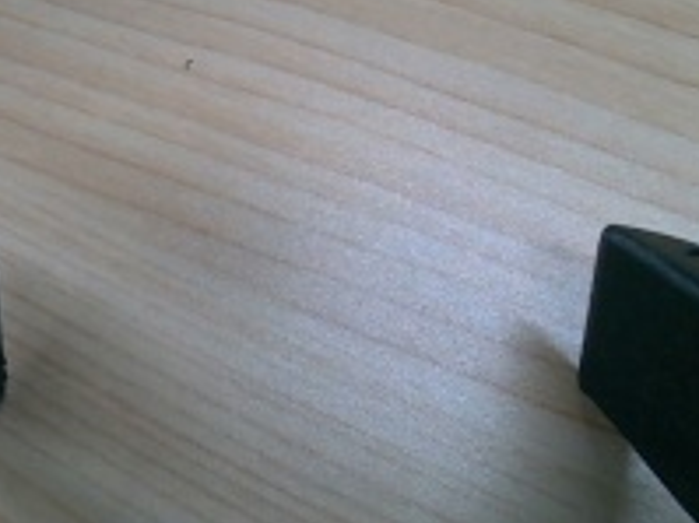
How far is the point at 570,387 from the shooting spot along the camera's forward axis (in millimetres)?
109

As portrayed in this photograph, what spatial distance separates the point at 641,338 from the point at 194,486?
5.4 centimetres

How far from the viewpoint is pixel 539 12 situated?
0.14 meters

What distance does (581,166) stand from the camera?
0.12 metres

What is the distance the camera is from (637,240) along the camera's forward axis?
86 mm

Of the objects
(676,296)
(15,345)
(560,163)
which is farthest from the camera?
(560,163)

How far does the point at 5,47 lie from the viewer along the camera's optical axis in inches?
4.75

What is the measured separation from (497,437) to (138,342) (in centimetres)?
4.9

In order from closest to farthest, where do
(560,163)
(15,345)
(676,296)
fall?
1. (676,296)
2. (15,345)
3. (560,163)

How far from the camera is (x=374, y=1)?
0.441ft

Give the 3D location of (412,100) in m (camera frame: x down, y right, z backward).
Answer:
(-0.026, 0.010, -0.126)

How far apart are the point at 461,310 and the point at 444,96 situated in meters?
0.04

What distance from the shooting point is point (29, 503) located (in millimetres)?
92

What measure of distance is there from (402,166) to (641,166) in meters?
0.04

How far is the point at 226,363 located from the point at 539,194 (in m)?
0.05

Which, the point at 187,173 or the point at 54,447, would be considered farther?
the point at 187,173

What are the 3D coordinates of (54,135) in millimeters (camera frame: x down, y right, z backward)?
(-20, -47, -114)

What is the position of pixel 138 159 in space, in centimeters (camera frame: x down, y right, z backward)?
(-1.6, -3.3, -11.5)

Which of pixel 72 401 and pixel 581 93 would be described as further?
pixel 581 93

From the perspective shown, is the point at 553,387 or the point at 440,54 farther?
the point at 440,54

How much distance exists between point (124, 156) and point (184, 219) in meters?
0.01

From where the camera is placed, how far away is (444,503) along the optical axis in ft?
0.33

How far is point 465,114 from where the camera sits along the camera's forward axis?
0.414 feet
